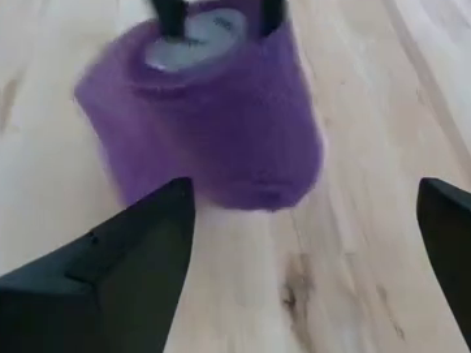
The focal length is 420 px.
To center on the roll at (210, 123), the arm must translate left.
